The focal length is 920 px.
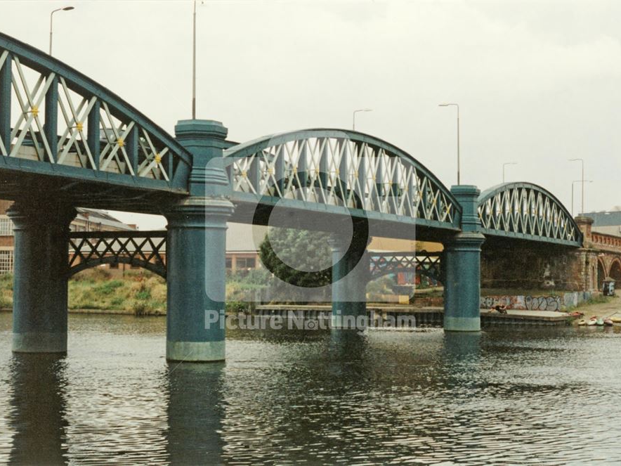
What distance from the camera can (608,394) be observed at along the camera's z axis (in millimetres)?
37281

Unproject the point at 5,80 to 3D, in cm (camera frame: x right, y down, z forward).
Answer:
(-1100, -551, 3312)

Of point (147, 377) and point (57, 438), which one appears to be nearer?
point (57, 438)

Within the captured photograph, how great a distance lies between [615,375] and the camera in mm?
44406

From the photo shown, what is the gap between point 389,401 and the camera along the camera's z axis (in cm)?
3450

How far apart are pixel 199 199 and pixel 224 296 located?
495 cm

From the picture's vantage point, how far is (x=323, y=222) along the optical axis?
2771 inches

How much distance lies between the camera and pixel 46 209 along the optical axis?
1964 inches

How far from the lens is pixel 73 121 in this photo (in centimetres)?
3725

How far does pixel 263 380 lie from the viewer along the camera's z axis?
4047 cm

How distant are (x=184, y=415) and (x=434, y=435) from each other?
845 cm

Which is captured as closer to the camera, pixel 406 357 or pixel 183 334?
pixel 183 334

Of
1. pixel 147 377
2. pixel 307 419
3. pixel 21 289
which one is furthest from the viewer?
pixel 21 289

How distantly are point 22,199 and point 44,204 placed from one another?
1.95 m

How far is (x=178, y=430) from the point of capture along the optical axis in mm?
27344

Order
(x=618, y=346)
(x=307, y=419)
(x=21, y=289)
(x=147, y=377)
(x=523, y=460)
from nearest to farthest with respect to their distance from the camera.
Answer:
(x=523, y=460) → (x=307, y=419) → (x=147, y=377) → (x=21, y=289) → (x=618, y=346)

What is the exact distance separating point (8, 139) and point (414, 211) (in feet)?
143

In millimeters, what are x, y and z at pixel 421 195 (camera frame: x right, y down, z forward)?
(8932, -2987, 73562)

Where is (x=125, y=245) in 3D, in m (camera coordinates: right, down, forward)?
(-10.36, 0.71, 51.34)

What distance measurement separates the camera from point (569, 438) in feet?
87.5

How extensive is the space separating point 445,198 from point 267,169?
3052 cm

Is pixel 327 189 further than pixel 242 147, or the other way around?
pixel 327 189

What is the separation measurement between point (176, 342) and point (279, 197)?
36.7ft
